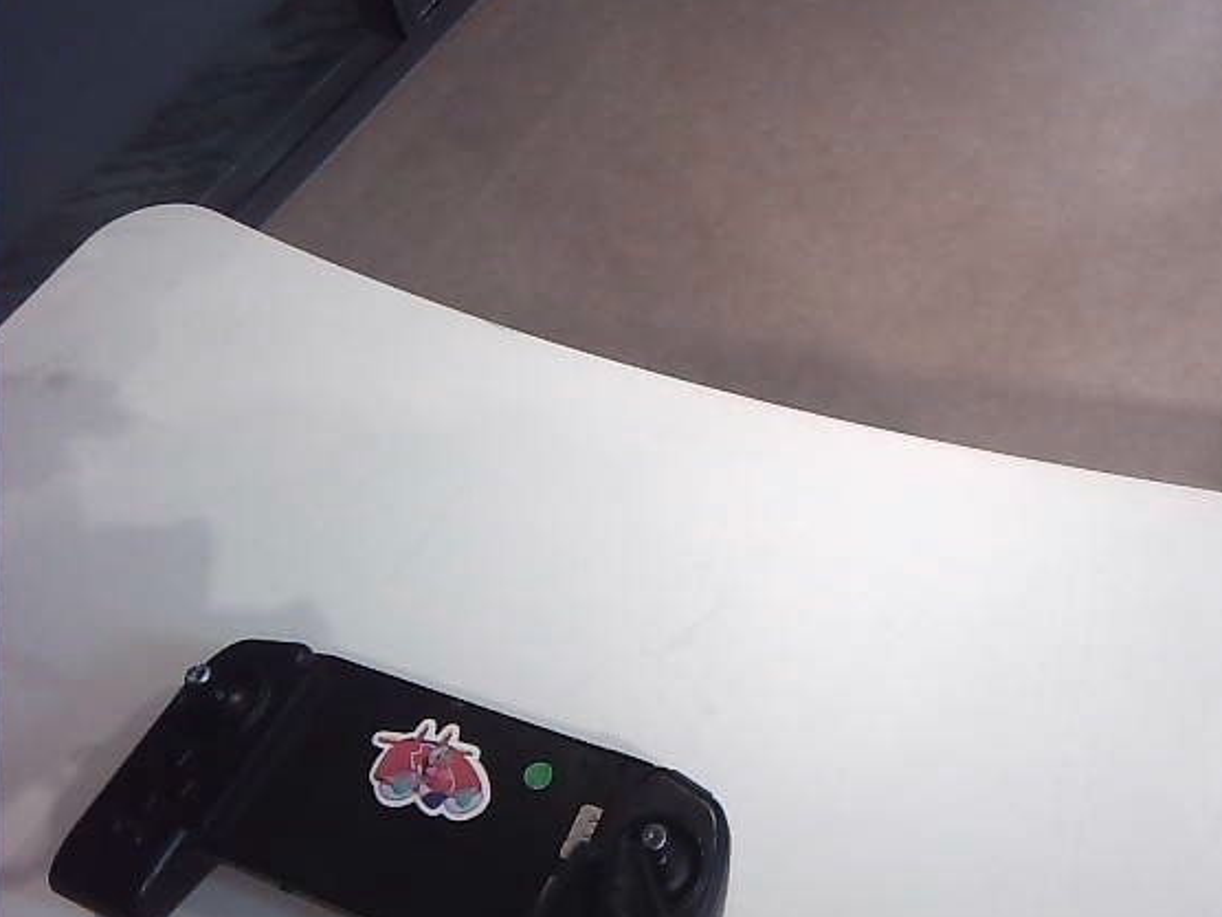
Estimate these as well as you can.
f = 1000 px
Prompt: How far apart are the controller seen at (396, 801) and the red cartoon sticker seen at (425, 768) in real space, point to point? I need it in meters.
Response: about 0.014 m

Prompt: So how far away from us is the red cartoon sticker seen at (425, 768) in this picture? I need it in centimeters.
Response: about 35.3 cm

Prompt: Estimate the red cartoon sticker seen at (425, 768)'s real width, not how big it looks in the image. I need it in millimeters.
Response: about 40 mm

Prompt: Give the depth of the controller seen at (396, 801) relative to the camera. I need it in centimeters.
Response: about 34.7 cm

